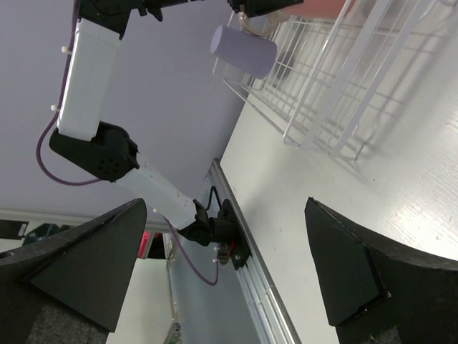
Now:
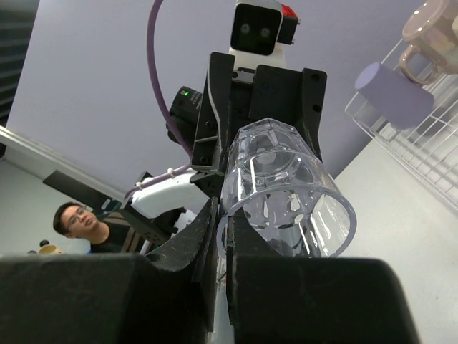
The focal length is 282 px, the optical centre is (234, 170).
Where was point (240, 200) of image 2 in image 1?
moved
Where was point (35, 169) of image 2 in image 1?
out of view
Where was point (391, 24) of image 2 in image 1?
out of view
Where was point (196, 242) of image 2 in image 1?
on the gripper
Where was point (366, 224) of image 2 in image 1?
[258, 167]
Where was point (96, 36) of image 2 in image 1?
out of view
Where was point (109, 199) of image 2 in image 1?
[24, 224]
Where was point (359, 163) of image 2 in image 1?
[246, 117]
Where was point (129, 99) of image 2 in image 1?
[2, 118]
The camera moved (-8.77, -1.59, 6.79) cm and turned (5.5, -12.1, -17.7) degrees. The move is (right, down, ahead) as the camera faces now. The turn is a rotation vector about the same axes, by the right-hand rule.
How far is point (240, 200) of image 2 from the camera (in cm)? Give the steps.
Same point in image 1: it moved, so can't triangulate
Estimated depth ≈ 11.9 cm
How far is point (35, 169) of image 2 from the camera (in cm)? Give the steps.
Same point in image 1: out of view, so can't triangulate
Estimated depth ≈ 292.2 cm
